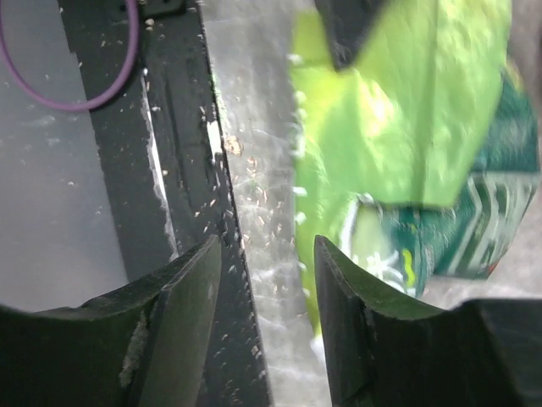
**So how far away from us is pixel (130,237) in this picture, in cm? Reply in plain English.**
The distance between the lens and pixel (130,237) is 32.1 cm.

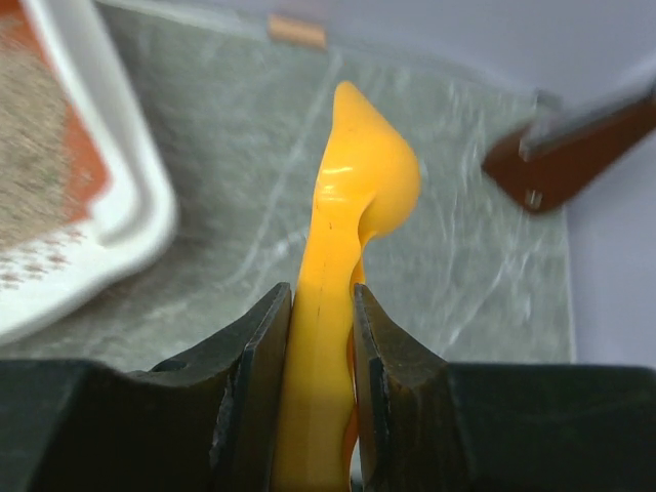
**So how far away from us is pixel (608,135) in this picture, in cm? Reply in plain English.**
The distance between the lens and pixel (608,135) is 39.2 cm.

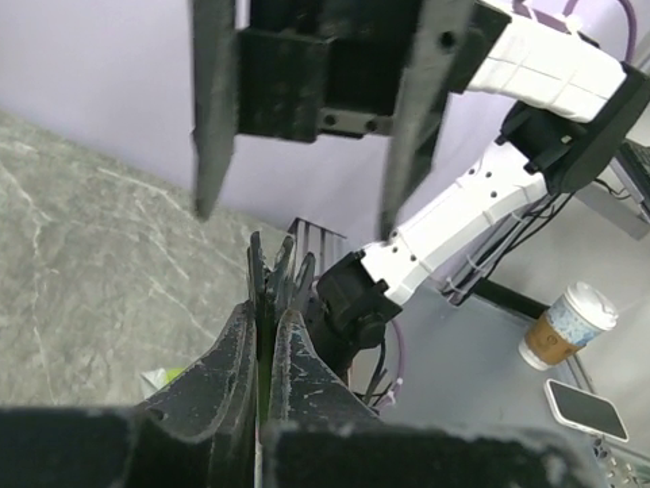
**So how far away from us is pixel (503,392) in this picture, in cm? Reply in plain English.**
The distance between the lens and pixel (503,392) is 79.5 cm.

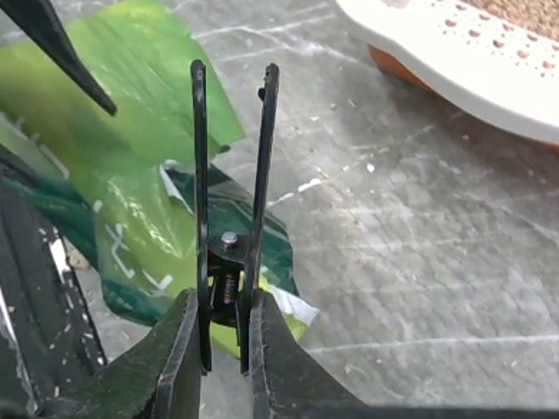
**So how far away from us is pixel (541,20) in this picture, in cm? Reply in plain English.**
The distance between the lens and pixel (541,20) is 46.1 cm.

